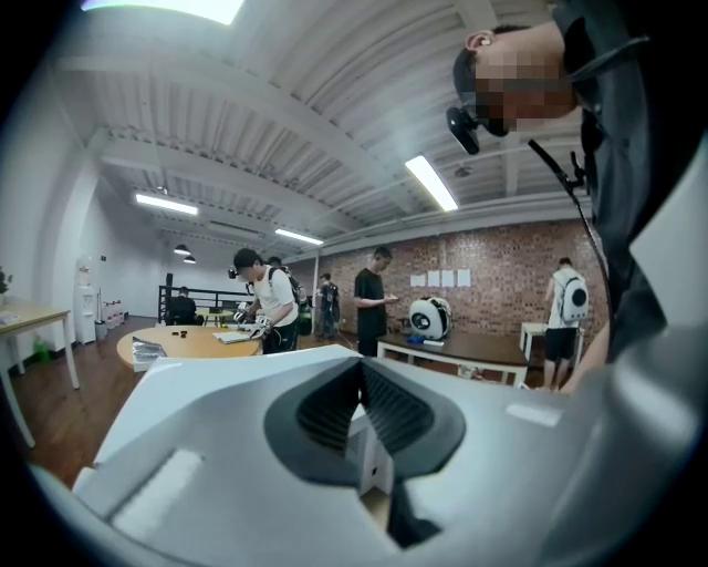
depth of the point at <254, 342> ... 105.5 centimetres
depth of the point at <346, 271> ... 434.5 centimetres
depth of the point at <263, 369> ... 27.8 centimetres
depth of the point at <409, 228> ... 330.1 centimetres
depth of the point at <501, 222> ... 217.7 centimetres
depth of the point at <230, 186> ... 194.7 centimetres
